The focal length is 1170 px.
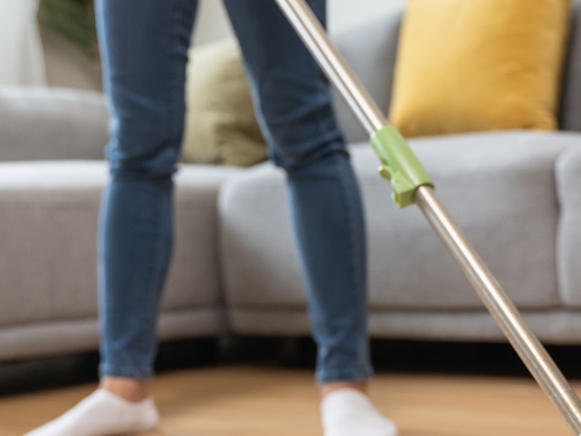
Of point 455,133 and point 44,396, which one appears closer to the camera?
point 44,396

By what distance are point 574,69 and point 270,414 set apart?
1.19m

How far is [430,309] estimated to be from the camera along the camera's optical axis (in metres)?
2.12

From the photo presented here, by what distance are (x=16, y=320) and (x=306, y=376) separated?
1.84ft

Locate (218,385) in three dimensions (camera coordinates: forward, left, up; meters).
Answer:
(2.15, 0.13, -0.31)

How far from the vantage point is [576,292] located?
74.7 inches

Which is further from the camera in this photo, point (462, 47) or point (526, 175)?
point (462, 47)

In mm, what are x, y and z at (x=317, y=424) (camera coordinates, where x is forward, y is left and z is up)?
(1660, -39, -295)

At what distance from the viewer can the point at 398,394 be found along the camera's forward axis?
1.92 meters

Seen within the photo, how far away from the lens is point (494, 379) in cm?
205

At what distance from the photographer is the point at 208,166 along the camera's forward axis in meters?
2.90

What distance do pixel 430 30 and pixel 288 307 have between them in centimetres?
73

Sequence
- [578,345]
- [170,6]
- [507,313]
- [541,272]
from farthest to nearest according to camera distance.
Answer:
[578,345]
[541,272]
[170,6]
[507,313]

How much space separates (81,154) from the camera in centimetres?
287

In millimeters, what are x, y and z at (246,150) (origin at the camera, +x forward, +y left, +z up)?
(2885, 108, 166)

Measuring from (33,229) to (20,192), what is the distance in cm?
7

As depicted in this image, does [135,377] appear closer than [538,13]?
Yes

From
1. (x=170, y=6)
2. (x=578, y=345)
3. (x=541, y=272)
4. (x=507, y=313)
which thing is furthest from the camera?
(x=578, y=345)

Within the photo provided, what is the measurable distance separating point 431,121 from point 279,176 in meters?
0.44

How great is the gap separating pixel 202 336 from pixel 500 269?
0.89 metres

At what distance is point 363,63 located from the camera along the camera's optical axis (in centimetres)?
289

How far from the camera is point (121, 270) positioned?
5.08ft

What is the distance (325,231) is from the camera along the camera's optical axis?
152cm
